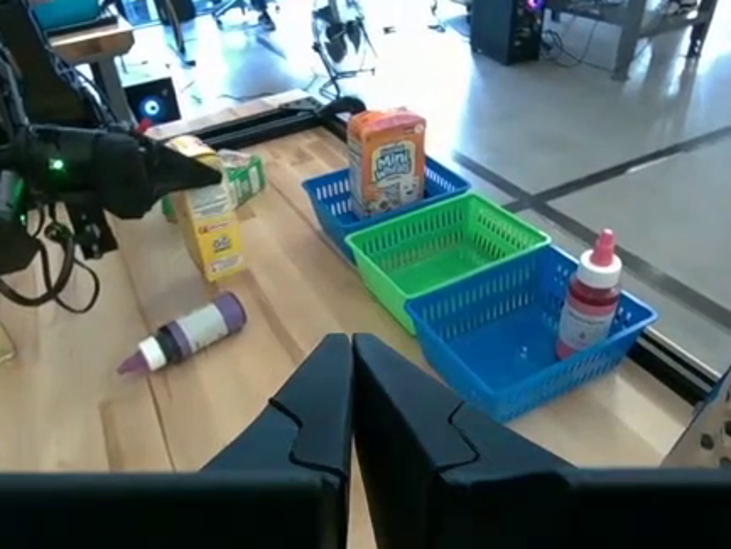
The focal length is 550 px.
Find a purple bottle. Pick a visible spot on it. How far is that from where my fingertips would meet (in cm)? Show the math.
Where the fingertips would meet: at (362, 364), depth: about 10.9 cm
Purple bottle: at (186, 335), depth: about 47.7 cm
Forward = object depth - fingertip depth = 47.7 - 10.9 = 36.8 cm
Right of the fingertips: about -11.6 cm
Down from the fingertips: about 3.7 cm
Distance = sqrt(forward^2 + right^2 + down^2) = sqrt(36.8^2 + (-11.6)^2 + 3.7^2) = 38.8 cm
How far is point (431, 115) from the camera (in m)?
2.931
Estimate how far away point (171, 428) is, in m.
0.433
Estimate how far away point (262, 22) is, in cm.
422.5
